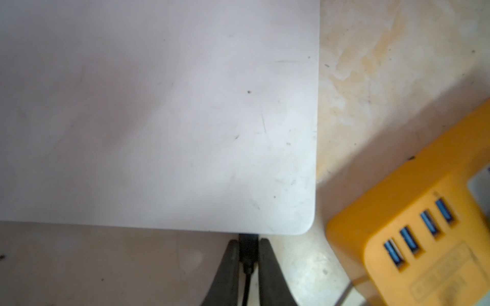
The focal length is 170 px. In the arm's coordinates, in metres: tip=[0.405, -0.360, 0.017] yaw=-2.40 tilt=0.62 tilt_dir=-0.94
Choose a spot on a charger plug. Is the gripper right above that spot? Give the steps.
Charger plug: at (248, 244)
Spot straight below the gripper: (247, 248)
Offset right in the picture ≈ 0.001 m
Offset up in the picture ≈ 0.004 m
Picture right, in the arm's axes = (cos(yaw), sin(yaw)) = (cos(-2.40), sin(-2.40)) = (-0.737, -0.675)
Picture up, in the arm's axes = (-sin(yaw), cos(yaw)) = (0.675, -0.737)
Move = offset right · picture right + offset up · picture up = 0.001 · (-0.737, -0.675) + 0.004 · (0.675, -0.737) = (0.002, -0.004) m
Target = tip + move = (0.405, -0.360) + (0.002, -0.004) = (0.407, -0.364) m
Length of the move = √(0.002² + (-0.004)²) = 0.004 m
Lined up (within 0.02 m)? 0.004 < 0.02, so yes
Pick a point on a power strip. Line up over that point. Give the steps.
Power strip: at (413, 225)
Spot straight below the gripper: (247, 248)
Offset right in the picture ≈ 0.073 m
Offset up in the picture ≈ 0.016 m
Picture right, in the arm's axes = (cos(yaw), sin(yaw)) = (cos(-2.40), sin(-2.40)) = (-0.737, -0.675)
Picture up, in the arm's axes = (-sin(yaw), cos(yaw)) = (0.675, -0.737)
Move = offset right · picture right + offset up · picture up = 0.073 · (-0.737, -0.675) + 0.016 · (0.675, -0.737) = (-0.043, -0.061) m
Target = tip + move = (0.405, -0.360) + (-0.043, -0.061) = (0.362, -0.421) m
Length of the move = √((-0.043)² + (-0.061)²) = 0.075 m
Lined up before the move (within 0.02 m)? 0.075 ≥ 0.02, so no
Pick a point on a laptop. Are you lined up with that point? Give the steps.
Laptop: at (158, 111)
Spot straight below the gripper: (247, 248)
Offset right in the picture ≈ -0.046 m
Offset up in the picture ≈ 0.068 m
Picture right, in the arm's axes = (cos(yaw), sin(yaw)) = (cos(-2.40), sin(-2.40)) = (-0.737, -0.675)
Picture up, in the arm's axes = (-sin(yaw), cos(yaw)) = (0.675, -0.737)
Move = offset right · picture right + offset up · picture up = -0.046 · (-0.737, -0.675) + 0.068 · (0.675, -0.737) = (0.080, -0.019) m
Target = tip + move = (0.405, -0.360) + (0.080, -0.019) = (0.485, -0.379) m
Length of the move = √(0.080² + (-0.019)²) = 0.082 m
Lined up (within 0.02 m)? 0.082 ≥ 0.02, so no
